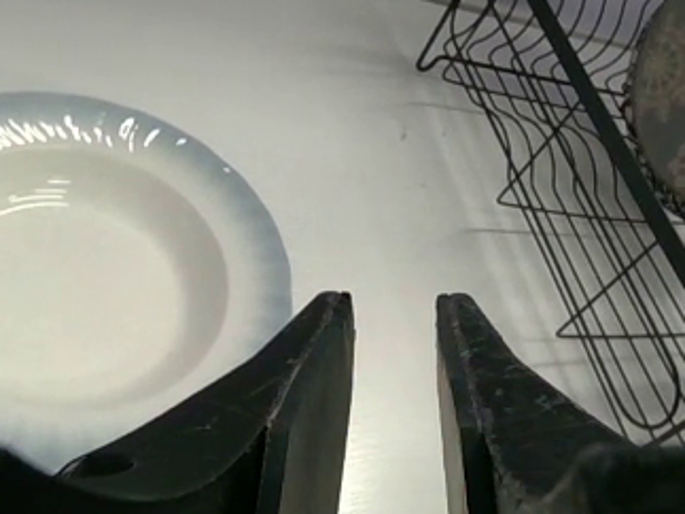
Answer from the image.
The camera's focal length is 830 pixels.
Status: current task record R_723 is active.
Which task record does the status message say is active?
The active task record is R_723.
How far off is the spot at pixel (x=88, y=298) from whoever took this picture?
Approximately 44.4 centimeters
The spot at pixel (x=401, y=168) closer than the white plate at pixel (x=37, y=279)?
No
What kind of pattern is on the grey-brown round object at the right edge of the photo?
A mottled, floral-like pattern
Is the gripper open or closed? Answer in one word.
Open
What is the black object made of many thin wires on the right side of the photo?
It is a wire rack.
